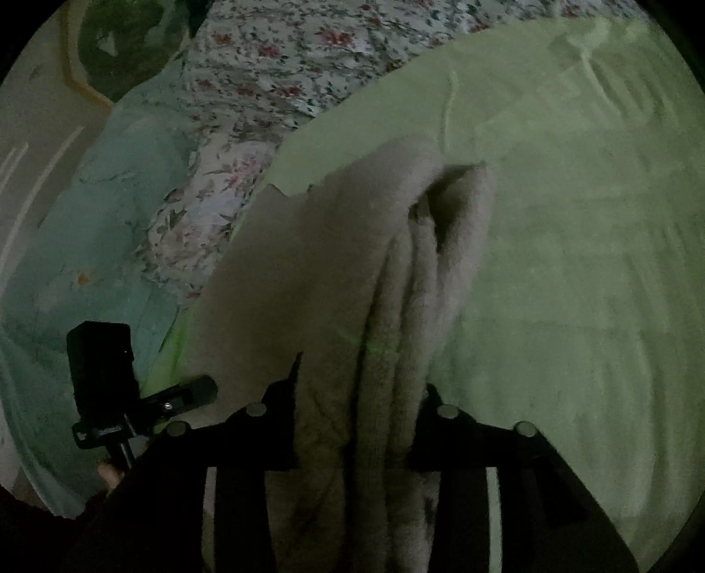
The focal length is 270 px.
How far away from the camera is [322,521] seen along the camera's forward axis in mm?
64

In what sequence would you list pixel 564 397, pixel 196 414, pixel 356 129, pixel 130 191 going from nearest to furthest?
pixel 564 397, pixel 196 414, pixel 356 129, pixel 130 191

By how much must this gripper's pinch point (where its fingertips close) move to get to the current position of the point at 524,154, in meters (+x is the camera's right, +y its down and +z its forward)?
(0.109, -0.122, 0.000)

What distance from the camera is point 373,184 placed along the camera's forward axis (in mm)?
134

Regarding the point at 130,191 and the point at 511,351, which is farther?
the point at 130,191

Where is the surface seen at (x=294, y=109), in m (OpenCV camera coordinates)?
(-0.109, -0.350, 0.435)

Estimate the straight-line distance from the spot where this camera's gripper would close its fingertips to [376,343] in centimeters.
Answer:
4.4

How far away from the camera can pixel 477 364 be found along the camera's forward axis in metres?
0.10

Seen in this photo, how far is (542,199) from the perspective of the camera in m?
0.12

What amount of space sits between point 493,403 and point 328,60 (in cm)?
47.7

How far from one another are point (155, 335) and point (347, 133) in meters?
0.59

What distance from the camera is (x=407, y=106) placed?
234mm

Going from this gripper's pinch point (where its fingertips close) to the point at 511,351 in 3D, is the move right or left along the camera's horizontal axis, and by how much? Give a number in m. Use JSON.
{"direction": "right", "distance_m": 0.067}

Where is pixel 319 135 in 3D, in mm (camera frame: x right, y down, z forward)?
(-47, -237, 368)

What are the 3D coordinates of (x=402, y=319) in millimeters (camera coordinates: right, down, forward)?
(18, 10, 94)

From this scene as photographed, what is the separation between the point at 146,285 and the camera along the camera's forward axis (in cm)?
51.9

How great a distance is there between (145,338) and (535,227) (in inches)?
27.85

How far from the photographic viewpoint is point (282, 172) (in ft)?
1.37

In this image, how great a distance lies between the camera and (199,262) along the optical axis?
523mm

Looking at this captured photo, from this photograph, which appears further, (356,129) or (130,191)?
(130,191)

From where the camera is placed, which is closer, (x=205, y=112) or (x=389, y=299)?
(x=389, y=299)

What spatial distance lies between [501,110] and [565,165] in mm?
76

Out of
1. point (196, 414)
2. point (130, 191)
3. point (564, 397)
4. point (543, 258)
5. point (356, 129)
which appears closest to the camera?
point (564, 397)

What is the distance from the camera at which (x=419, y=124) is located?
0.690ft

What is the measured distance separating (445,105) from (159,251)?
616 millimetres

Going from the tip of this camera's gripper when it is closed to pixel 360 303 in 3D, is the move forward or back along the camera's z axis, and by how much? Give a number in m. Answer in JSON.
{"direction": "back", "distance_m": 0.027}

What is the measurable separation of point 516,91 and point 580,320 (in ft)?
0.61
